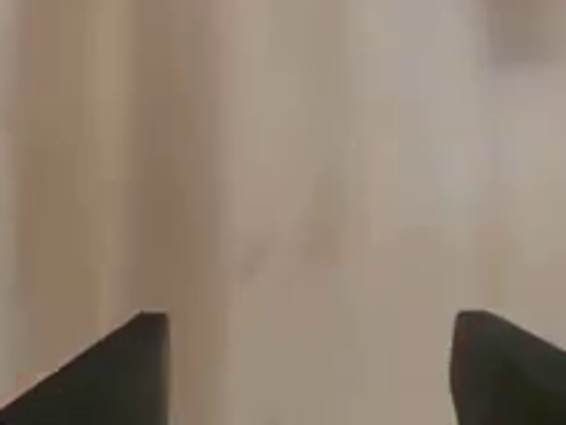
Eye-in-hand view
Query: Say whether the spot at pixel (94, 235) is located less than 660 mm from the camera that shot this.
Result: Yes.
Query: distance from camera to the spot at pixel (203, 152) in mm?
Result: 328
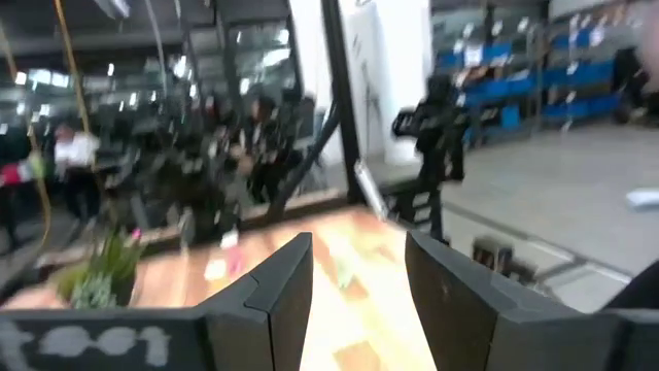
Query: Say whether the spot at pixel (304, 298) is located less than 70 mm from the camera that shot this.
Result: No.
Query: distance from camera to the spot at pixel (435, 281) in mm?
Result: 81
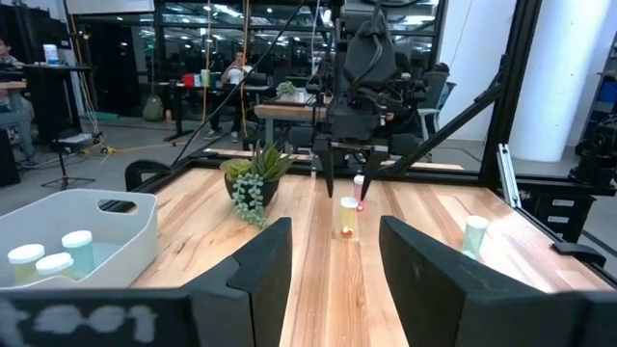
Query: Say whether the spot at pixel (36, 139) is located less than 7000 mm from the camera that shot this.
Result: Yes.
Query: distance from camera to the spot at pixel (49, 53) in mm?
Result: 3180
